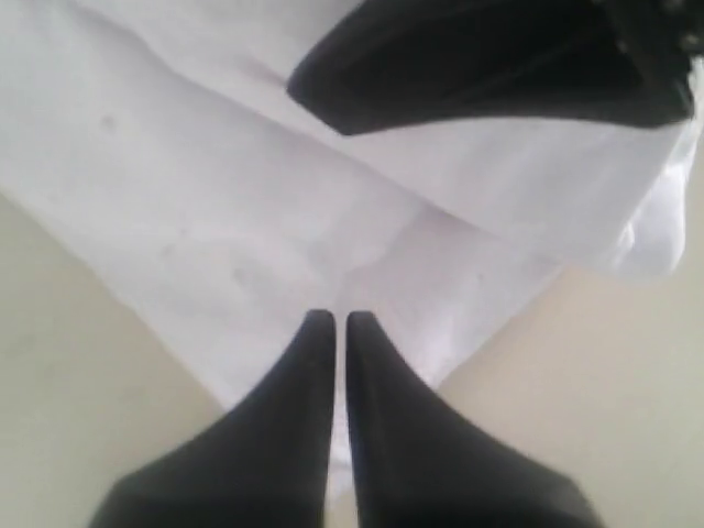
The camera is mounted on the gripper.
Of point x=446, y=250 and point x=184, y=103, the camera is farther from point x=446, y=250.
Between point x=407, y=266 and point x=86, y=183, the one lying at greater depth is point x=407, y=266.
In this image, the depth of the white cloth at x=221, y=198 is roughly 19.8 centimeters.
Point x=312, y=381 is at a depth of 8.5 centimeters.
